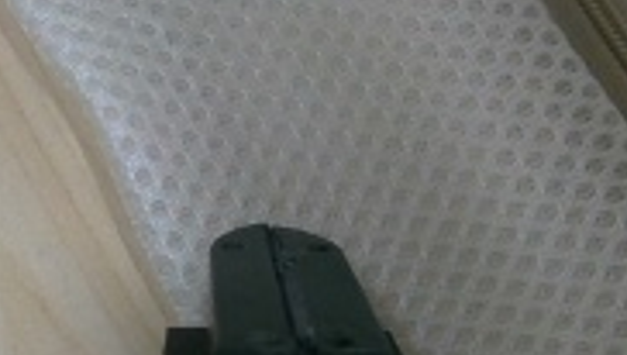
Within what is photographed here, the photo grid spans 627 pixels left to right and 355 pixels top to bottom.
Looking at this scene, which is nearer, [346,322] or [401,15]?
[346,322]

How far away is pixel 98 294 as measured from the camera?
0.354 feet

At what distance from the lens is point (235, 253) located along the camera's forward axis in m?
0.088

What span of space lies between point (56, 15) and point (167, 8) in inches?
0.77

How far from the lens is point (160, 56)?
0.103 m

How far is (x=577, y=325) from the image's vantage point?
0.101 m

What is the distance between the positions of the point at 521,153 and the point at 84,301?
65 millimetres

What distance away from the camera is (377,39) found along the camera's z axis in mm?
106

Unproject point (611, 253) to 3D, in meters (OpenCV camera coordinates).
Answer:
(0.038, 0.010, 0.102)

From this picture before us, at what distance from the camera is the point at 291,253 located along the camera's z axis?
8.9 cm

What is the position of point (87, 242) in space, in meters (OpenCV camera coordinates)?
(-0.034, 0.010, 0.109)

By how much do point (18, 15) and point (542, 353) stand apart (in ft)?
0.300

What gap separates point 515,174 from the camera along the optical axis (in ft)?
0.339

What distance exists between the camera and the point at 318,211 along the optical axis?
0.329 feet

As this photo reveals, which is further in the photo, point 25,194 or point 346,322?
point 25,194

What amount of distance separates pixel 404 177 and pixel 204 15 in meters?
0.035

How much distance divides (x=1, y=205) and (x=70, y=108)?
18mm

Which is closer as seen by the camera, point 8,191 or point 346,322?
point 346,322

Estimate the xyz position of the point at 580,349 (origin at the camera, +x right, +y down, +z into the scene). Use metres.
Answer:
(0.034, 0.022, 0.100)

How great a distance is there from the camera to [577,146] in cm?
10.5
